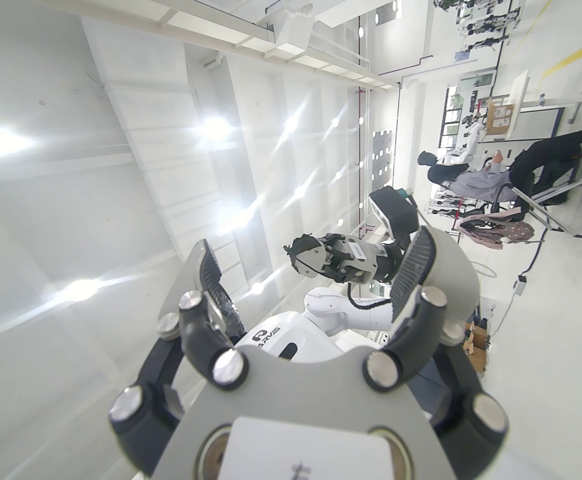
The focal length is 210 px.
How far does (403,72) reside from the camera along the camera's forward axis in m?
6.71

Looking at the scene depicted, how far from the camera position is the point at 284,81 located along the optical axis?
5.39m

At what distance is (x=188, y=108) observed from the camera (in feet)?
13.64

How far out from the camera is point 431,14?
5627 mm

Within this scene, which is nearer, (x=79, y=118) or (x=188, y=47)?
(x=79, y=118)

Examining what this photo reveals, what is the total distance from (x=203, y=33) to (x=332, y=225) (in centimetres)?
570.4

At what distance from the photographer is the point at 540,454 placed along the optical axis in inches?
62.37

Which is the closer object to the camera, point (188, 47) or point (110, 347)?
point (110, 347)

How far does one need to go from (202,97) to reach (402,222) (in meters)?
5.53

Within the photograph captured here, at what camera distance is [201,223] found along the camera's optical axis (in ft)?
14.80

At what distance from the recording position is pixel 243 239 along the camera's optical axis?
5.23m

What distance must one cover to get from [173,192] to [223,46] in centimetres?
328.2

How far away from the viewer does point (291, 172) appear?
5.76 meters

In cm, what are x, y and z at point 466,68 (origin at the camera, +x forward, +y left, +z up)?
(572.7, -447.1, 441.2)

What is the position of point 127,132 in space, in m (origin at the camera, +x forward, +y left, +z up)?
(3.602, 3.224, 1.643)

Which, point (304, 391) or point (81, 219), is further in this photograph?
point (81, 219)

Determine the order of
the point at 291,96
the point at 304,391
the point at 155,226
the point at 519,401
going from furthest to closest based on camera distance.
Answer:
the point at 291,96 > the point at 155,226 > the point at 519,401 > the point at 304,391

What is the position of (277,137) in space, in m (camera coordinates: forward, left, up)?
(5.372, 0.835, 2.328)

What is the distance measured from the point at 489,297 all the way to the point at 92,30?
8.02m

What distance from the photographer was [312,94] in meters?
6.03

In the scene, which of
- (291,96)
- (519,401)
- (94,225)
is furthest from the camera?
(291,96)

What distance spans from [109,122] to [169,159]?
3.252 ft

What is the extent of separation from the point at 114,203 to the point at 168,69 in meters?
2.73
